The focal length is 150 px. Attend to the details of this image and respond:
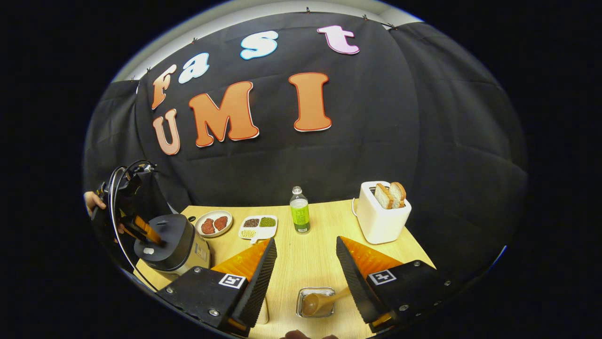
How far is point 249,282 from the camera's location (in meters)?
0.066

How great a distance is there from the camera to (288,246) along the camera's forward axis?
46.5cm

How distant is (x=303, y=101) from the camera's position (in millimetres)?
582

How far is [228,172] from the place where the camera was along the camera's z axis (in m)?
0.710

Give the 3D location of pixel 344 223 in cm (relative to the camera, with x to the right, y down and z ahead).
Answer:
(17.0, 22.6, 55.2)

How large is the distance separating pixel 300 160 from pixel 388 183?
0.399m

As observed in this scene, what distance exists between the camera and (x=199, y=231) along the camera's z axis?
0.521 metres

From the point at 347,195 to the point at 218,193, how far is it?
0.712 m

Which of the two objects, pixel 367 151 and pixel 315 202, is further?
pixel 315 202

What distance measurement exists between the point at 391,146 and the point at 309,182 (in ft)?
1.524

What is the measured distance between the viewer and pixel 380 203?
0.427 metres

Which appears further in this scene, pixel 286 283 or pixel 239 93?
pixel 239 93

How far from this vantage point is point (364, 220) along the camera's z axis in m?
0.462

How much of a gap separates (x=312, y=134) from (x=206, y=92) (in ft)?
1.910

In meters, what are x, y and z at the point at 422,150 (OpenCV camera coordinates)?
(0.647, -0.135, 0.607)

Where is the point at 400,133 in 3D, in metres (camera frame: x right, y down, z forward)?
(0.502, -0.225, 0.619)

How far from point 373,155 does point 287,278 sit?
677 mm

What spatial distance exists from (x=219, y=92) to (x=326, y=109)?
0.512 metres

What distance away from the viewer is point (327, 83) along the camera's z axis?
0.547 meters

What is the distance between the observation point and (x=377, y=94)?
1.828ft

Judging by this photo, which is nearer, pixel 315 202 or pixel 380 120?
pixel 380 120
